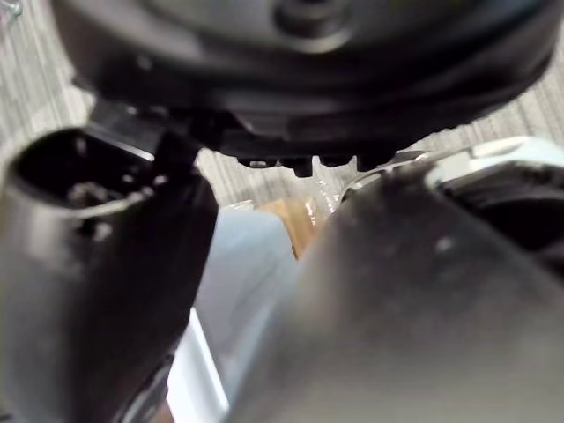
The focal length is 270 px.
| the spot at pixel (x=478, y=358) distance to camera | 6.8 centimetres. |
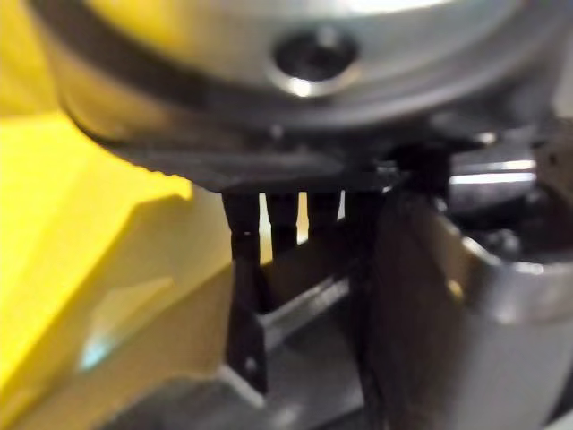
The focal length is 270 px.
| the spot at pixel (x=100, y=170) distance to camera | 11.4 centimetres. |
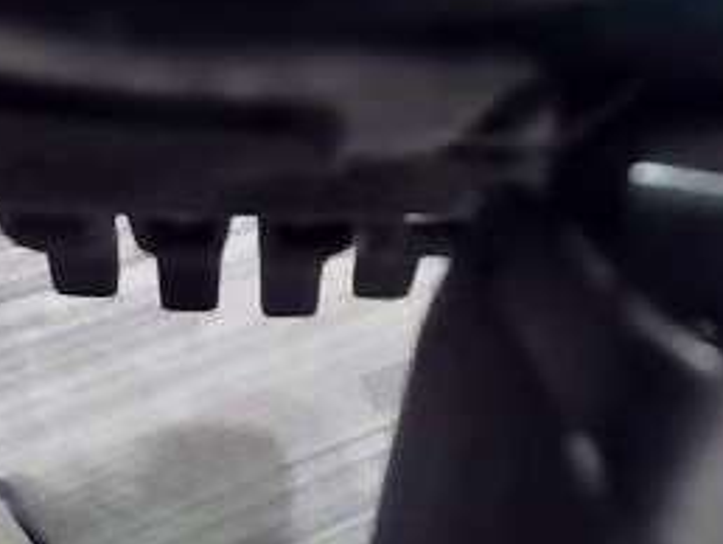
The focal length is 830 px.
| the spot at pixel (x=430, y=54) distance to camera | 5.1 centimetres. |
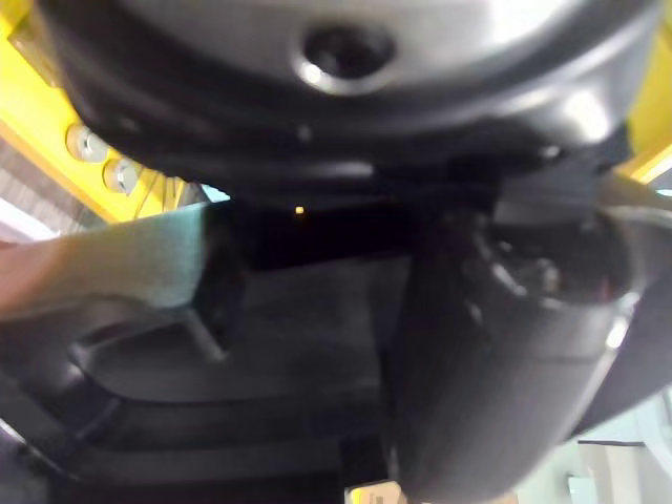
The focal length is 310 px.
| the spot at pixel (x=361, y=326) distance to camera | 9.3 centimetres. |
